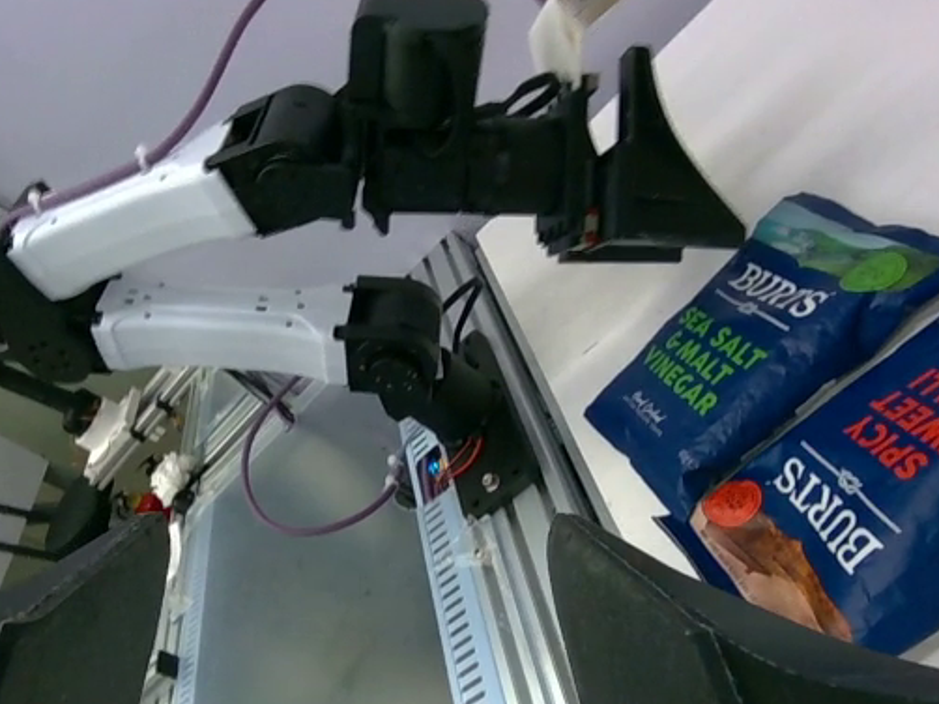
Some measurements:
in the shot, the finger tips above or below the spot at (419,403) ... Below
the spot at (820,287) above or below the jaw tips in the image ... Above
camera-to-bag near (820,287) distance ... 39.3 centimetres
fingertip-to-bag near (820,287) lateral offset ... Right 25.0 centimetres
